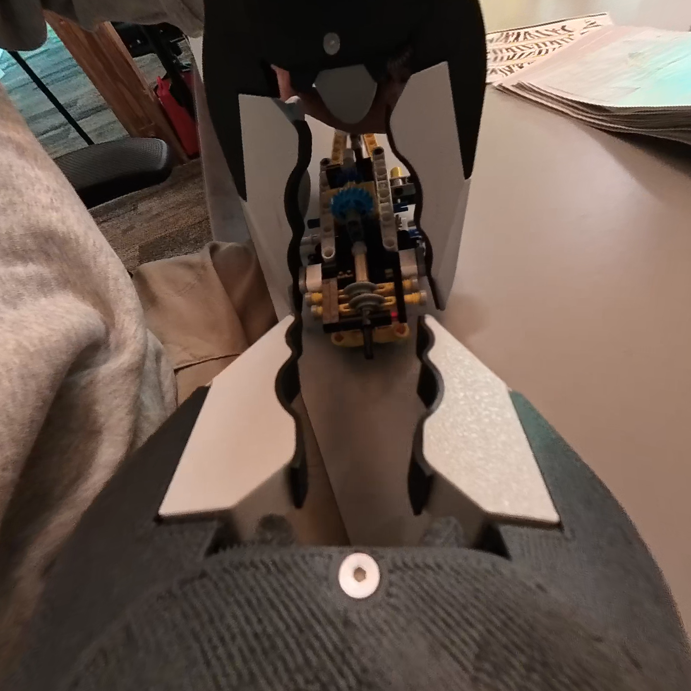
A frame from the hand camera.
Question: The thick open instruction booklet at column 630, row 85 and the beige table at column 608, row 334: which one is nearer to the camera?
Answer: beige table

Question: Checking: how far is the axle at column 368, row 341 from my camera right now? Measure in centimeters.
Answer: 16

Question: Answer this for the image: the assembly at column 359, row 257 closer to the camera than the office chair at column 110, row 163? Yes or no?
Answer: yes

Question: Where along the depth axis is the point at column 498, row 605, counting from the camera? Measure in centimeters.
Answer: 5

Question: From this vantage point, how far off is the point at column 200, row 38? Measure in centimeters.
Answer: 49

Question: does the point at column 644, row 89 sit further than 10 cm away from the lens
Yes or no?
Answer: yes

